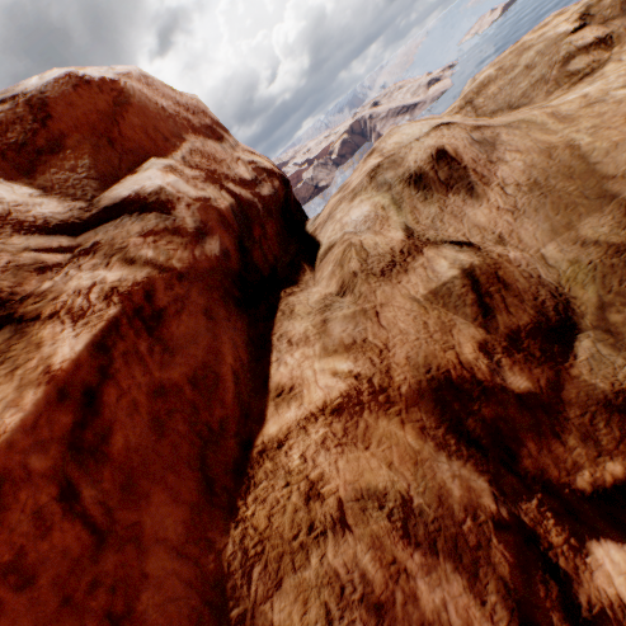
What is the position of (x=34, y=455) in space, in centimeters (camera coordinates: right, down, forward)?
(-146, 75, 211)

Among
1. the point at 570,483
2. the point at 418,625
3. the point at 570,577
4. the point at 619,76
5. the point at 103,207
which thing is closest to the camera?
the point at 418,625

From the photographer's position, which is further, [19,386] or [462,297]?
[462,297]

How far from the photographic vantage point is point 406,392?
3.20 m

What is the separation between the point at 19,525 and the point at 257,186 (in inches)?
169

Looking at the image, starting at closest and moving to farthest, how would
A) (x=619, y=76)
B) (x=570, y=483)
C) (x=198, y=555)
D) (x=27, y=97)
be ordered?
(x=198, y=555) → (x=570, y=483) → (x=27, y=97) → (x=619, y=76)

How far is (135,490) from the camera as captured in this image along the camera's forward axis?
2.39m

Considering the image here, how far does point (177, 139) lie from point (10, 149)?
5.62 ft

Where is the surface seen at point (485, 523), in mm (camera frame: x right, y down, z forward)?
(1173, 1432, 2733)

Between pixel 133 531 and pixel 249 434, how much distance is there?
949 millimetres

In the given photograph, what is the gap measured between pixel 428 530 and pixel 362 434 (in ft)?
2.40

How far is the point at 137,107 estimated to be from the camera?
482cm

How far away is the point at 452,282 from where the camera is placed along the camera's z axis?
13.0 feet

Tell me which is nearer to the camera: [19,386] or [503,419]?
[19,386]

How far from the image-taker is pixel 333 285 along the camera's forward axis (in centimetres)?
439

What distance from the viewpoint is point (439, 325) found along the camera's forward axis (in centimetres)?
372

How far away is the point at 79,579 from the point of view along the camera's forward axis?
202 centimetres

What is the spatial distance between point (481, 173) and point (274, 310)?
10.4 ft

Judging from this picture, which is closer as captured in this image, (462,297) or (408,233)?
(462,297)

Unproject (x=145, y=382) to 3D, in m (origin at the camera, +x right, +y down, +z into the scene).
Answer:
(-1.14, 0.48, 2.75)

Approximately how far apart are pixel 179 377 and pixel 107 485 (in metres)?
0.83

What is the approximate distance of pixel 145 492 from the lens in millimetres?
2415

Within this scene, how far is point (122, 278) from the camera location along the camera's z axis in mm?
3067
